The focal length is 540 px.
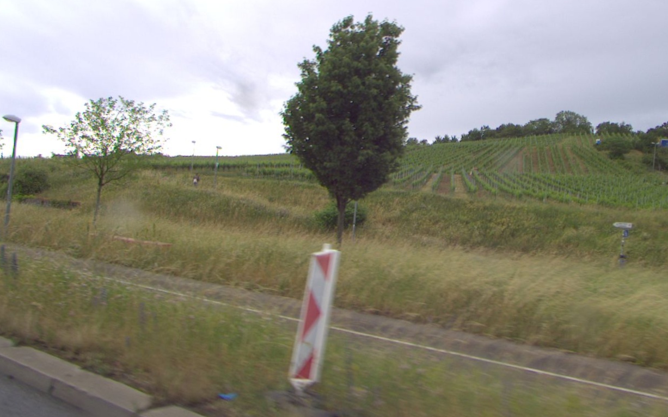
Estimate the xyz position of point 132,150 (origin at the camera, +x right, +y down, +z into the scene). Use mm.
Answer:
(-8113, -2249, 23550)

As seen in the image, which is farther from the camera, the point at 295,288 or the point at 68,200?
the point at 68,200

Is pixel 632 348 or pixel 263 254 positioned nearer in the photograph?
pixel 632 348

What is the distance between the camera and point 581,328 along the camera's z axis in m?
8.67

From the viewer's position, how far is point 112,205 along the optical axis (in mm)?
40507

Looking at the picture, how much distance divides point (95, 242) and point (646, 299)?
14.6 metres

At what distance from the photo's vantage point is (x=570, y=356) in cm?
819

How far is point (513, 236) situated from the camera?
3327cm

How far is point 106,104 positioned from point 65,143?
8.97ft

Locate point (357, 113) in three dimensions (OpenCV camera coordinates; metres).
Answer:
(0.71, -2.57, 15.34)

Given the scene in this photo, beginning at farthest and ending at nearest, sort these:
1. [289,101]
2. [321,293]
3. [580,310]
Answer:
[289,101]
[580,310]
[321,293]

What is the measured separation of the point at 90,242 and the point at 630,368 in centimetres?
1502

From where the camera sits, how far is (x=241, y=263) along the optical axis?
1416 cm

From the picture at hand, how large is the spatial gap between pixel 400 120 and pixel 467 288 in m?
6.78

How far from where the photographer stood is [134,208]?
3965 cm

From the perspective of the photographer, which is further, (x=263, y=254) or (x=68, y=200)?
(x=68, y=200)

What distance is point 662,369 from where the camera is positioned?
25.0ft

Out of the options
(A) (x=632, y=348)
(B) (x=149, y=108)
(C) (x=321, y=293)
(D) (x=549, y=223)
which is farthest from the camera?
(D) (x=549, y=223)

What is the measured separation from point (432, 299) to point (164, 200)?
33.2m

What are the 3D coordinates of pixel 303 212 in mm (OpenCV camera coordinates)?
(-2243, 301, 42981)

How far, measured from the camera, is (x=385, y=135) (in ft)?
51.4

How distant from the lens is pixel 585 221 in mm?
32697

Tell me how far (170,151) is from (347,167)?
12.4 m
